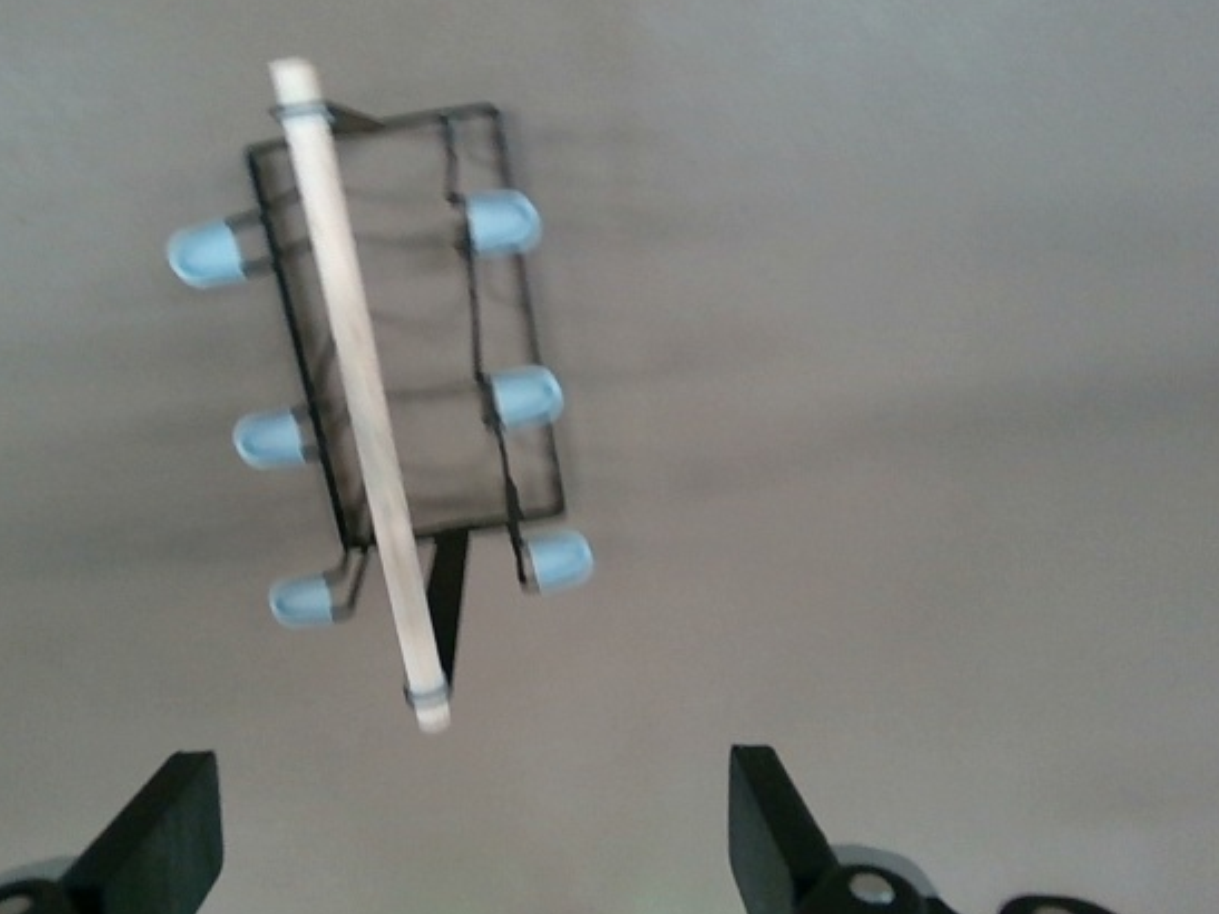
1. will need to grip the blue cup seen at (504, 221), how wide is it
0.026m.
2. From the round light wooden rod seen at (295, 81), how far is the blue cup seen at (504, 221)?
0.086m.
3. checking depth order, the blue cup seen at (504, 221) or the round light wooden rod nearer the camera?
The round light wooden rod.
